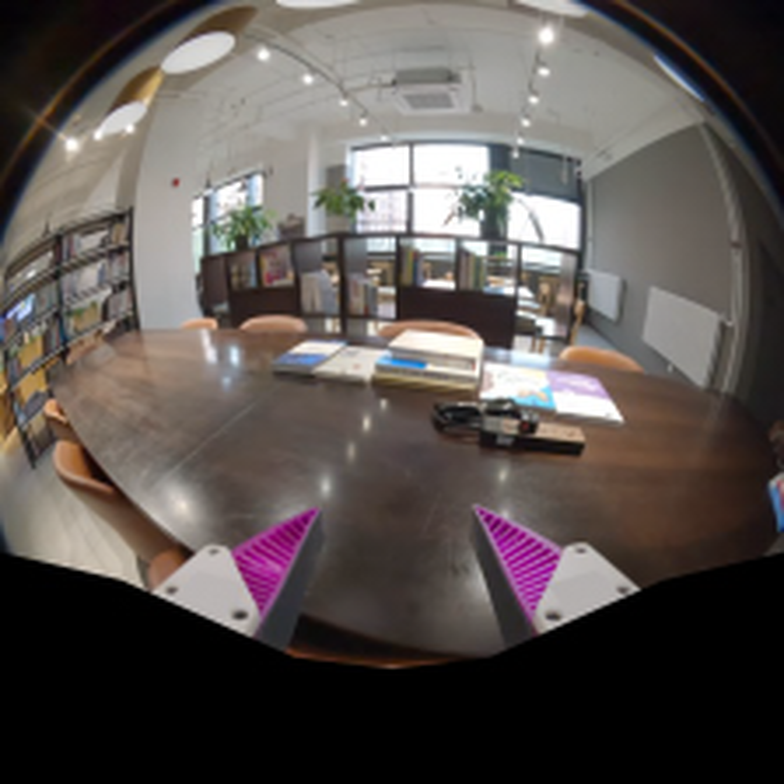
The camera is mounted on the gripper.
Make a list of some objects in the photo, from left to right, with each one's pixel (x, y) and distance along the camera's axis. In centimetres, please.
green potted plant: [243, 229]; 213.9 cm
orange chair: [264, 323]; 142.9 cm
blue and white book: [309, 355]; 93.5 cm
green potted plant: [344, 201]; 199.4 cm
thick white book: [351, 362]; 90.5 cm
orange chair: [390, 330]; 124.3 cm
thick white book: [453, 351]; 76.6 cm
green potted plant: [488, 201]; 157.6 cm
orange chair: [579, 355]; 103.5 cm
purple and white book: [579, 397]; 70.2 cm

